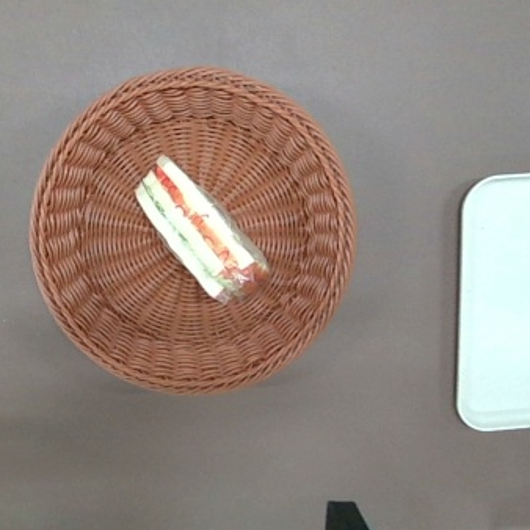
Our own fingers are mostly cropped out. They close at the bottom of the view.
Query: In the image, to point at the sandwich, up or down for the end effector?
Result: Up, toward the sandwich.
Query: How much more must the gripper move forward for its fingers to be level with the sandwich, in m? A rough figure will do.
Result: 0.36 m in the pointing direction.
Query: How far away does the round reddish-brown wicker basket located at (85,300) sit from the point where this was shot, in m? A rough figure will do.
Result: It's 0.59 m away.
